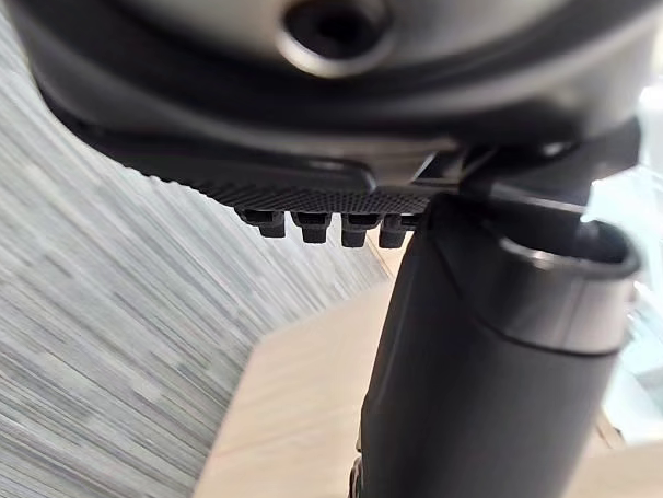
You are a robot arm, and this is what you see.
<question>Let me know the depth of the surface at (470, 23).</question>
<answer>0.038 m</answer>
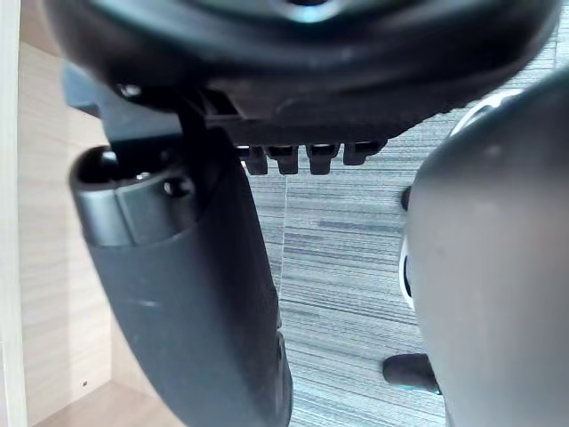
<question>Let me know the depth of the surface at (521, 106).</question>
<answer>0.099 m</answer>
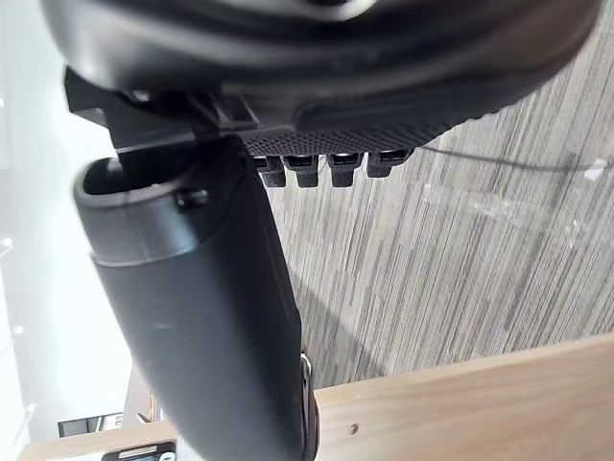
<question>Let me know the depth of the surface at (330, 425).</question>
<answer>0.222 m</answer>
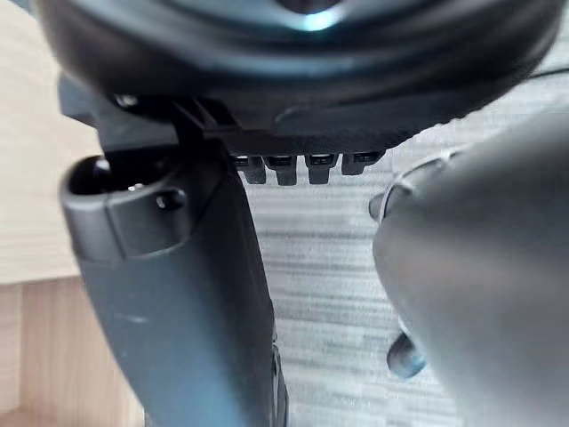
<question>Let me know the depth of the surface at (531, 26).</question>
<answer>0.048 m</answer>
